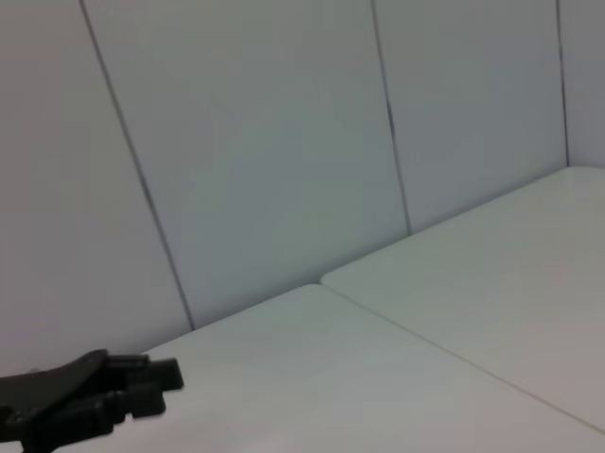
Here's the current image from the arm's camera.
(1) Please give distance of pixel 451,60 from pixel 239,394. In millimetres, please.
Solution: The distance is about 589 millimetres.
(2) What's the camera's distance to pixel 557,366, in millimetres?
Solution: Somewhere near 548 millimetres.
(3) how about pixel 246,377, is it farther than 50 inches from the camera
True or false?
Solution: false
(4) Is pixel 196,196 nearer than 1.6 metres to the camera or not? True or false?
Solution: true
